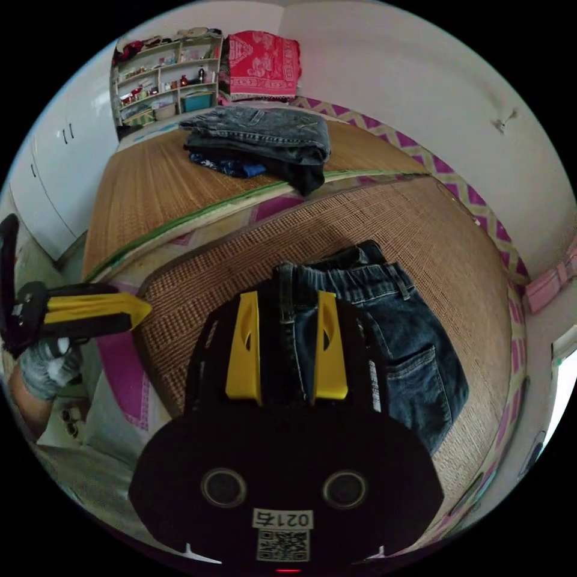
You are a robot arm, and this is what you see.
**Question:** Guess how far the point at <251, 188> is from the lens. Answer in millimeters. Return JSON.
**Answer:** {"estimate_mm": 398}

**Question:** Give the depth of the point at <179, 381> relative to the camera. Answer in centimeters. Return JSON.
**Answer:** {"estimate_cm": 20.1}

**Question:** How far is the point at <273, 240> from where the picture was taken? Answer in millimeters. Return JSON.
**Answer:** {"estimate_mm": 337}

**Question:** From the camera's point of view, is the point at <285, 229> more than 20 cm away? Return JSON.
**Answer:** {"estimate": true}

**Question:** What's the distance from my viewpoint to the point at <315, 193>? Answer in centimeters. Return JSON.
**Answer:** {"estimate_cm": 44.8}

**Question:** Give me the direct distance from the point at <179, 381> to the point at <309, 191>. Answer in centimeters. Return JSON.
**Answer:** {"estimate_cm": 51.5}

